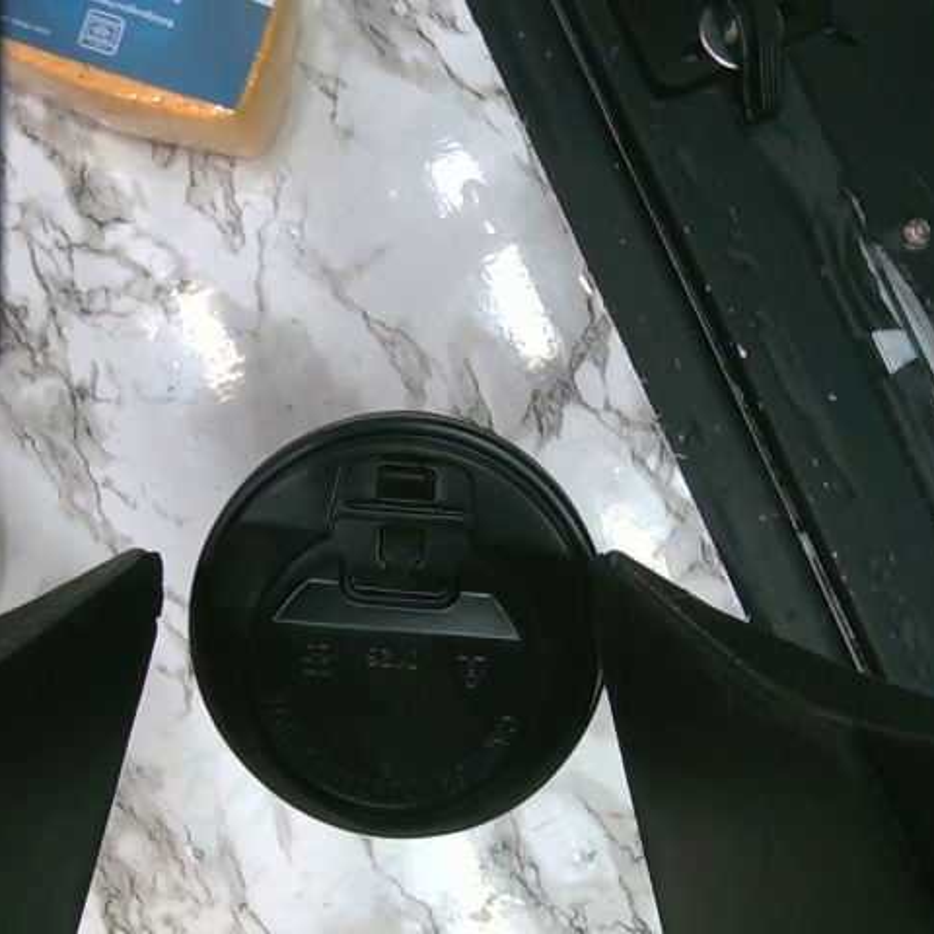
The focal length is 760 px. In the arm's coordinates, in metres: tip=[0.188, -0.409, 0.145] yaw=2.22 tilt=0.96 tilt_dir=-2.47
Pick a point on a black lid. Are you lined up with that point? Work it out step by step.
Black lid: at (390, 611)
Going straight down, the gripper lands at: (374, 571)
Offset right in the picture ≈ 0.003 m
Offset up in the picture ≈ -0.008 m
Picture right, in the arm's axes = (cos(yaw), sin(yaw)) = (cos(2.22), sin(2.22)) = (-0.605, 0.797)
Picture up, in the arm's axes = (-sin(yaw), cos(yaw)) = (-0.797, -0.605)
Move = offset right × picture right + offset up × picture up = 0.003 × (-0.605, 0.797) + (-0.008) × (-0.797, -0.605) = (0.005, 0.007) m
Goal = tip + move = (0.188, -0.409) + (0.005, 0.007) = (0.193, -0.402) m
Length of the move = √(0.005² + 0.007²) = 0.009 m
Lined up (within 0.02 m)? 0.009 < 0.02, so yes
